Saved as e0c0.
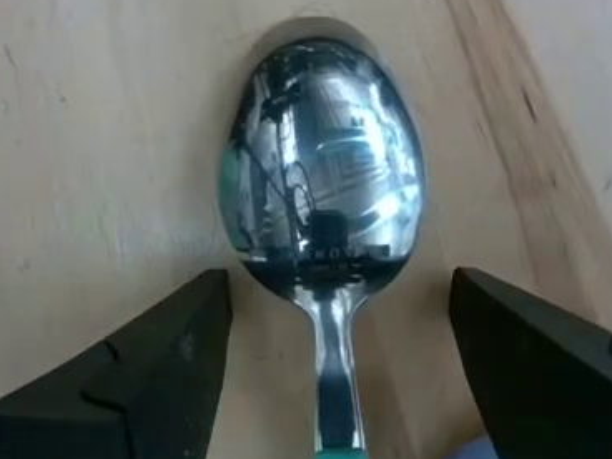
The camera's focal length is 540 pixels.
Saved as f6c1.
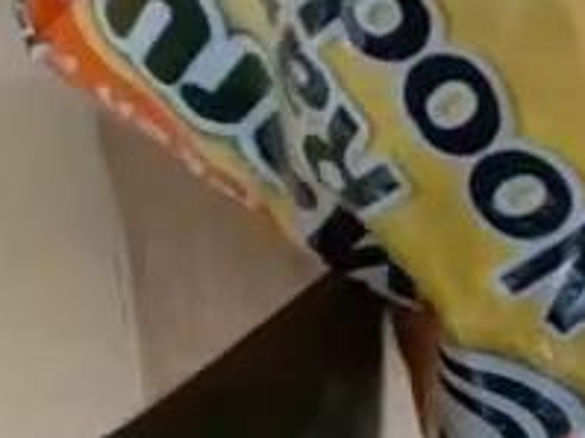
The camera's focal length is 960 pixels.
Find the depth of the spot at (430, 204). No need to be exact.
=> 7 centimetres
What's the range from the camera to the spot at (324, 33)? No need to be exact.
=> 6 centimetres
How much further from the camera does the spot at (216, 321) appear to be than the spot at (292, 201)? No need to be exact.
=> 5 centimetres
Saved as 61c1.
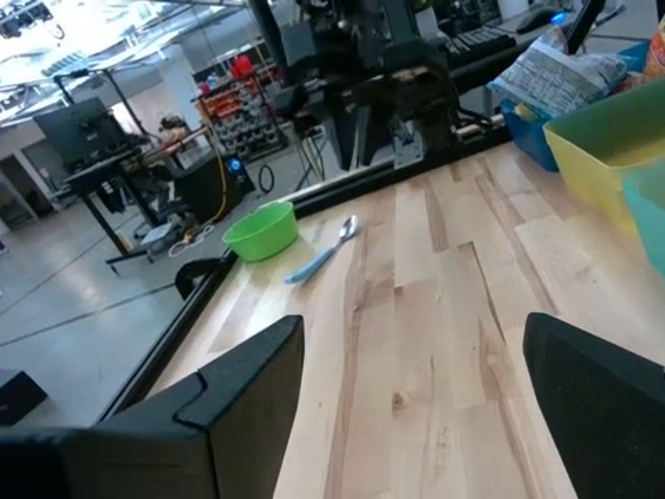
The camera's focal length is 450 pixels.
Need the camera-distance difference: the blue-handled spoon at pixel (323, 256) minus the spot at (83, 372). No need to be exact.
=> -236 centimetres
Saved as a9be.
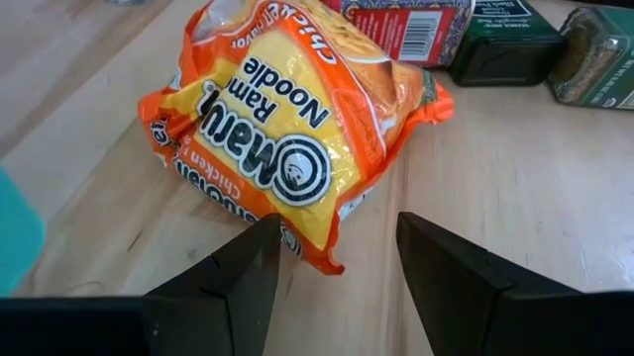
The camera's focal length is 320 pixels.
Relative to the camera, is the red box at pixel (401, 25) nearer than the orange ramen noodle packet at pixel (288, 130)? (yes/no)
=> no
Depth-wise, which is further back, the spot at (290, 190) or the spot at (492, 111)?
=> the spot at (492, 111)
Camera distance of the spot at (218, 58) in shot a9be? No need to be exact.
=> 14 centimetres
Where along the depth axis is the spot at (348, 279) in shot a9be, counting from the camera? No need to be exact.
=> 12 centimetres
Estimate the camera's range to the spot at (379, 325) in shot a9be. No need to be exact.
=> 11 centimetres
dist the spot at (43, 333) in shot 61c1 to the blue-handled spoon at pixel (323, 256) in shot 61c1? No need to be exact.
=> 417 centimetres
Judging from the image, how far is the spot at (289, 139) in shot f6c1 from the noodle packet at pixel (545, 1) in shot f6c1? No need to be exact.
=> 2 centimetres
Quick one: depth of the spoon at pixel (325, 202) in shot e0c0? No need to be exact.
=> 9 centimetres
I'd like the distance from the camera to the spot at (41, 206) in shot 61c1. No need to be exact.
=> 528 centimetres
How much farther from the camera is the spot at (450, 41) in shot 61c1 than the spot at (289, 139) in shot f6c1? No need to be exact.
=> 111 centimetres
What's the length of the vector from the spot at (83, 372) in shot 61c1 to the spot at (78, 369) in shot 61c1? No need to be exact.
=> 9 centimetres
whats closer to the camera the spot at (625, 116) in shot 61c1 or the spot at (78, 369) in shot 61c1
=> the spot at (625, 116) in shot 61c1
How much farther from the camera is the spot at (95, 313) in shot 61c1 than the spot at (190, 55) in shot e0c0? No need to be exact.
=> 371 centimetres
